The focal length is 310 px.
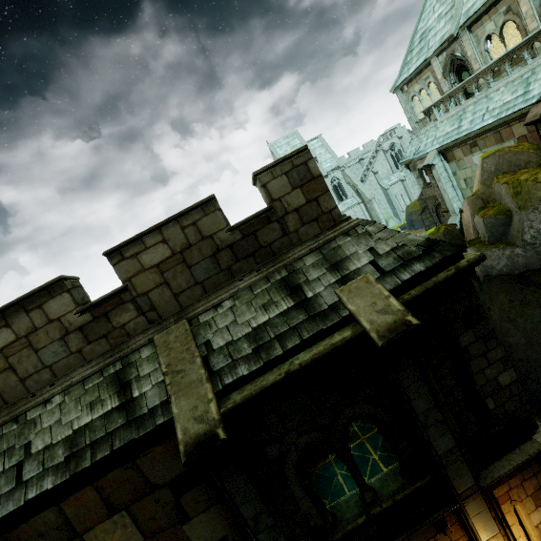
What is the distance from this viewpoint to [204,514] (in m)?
5.88

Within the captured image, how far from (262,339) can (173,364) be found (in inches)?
73.9

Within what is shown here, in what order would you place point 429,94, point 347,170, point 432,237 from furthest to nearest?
point 347,170, point 429,94, point 432,237

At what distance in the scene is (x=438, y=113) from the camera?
63.6ft

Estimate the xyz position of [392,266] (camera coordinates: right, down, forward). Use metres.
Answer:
(2.49, -0.08, 6.25)

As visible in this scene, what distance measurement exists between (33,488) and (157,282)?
4.25 meters

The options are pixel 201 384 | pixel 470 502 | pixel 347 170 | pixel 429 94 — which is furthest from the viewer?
pixel 347 170

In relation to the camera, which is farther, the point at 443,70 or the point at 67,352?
the point at 443,70

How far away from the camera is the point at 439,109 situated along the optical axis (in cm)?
1917

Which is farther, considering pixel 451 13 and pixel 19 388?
pixel 451 13

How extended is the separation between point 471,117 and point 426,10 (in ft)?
37.3

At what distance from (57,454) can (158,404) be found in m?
2.10

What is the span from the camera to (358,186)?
46.8 m

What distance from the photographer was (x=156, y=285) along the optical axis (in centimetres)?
669

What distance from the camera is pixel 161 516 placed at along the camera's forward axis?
18.9 feet

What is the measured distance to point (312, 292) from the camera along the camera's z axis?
636 centimetres

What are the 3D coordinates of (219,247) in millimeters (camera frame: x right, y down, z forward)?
(-1126, -516, 6783)

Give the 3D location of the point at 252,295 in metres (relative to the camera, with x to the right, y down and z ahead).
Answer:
(-0.39, 0.53, 6.58)

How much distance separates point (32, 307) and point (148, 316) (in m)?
2.35

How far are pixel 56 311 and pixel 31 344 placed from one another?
2.94 feet

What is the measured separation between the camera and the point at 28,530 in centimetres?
548

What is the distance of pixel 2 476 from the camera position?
5.80 metres

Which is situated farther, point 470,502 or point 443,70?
point 443,70
